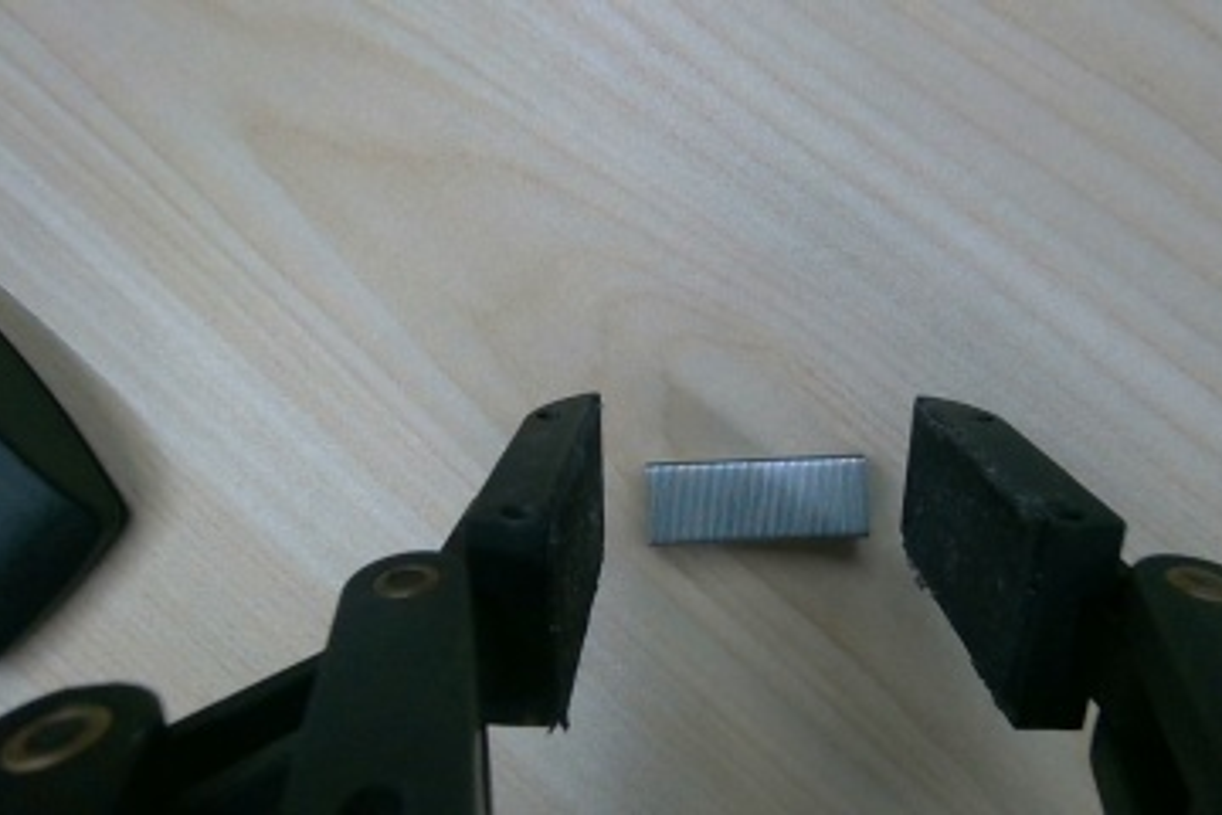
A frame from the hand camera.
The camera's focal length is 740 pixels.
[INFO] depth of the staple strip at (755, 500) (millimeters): 115
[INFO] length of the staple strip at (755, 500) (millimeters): 33
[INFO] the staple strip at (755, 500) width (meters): 0.013
